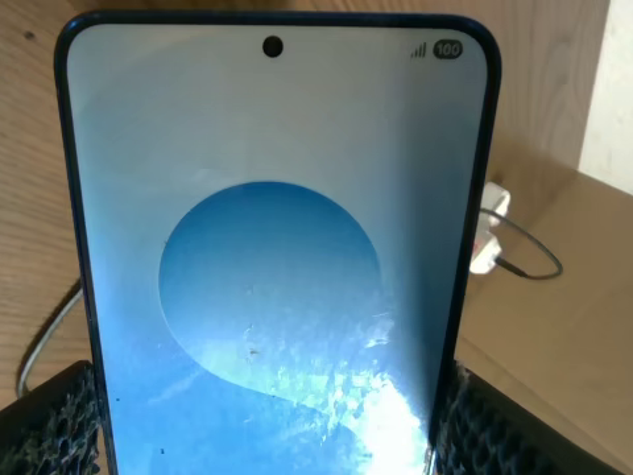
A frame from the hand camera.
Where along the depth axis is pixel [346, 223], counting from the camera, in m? about 0.076 meters
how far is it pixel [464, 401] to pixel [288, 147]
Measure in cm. about 5.9 centimeters
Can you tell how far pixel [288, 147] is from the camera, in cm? about 7.2 centimeters
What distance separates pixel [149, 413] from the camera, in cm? about 8.5 centimeters
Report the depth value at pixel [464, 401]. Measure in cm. about 8.5 centimeters
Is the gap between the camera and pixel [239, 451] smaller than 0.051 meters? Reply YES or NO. NO
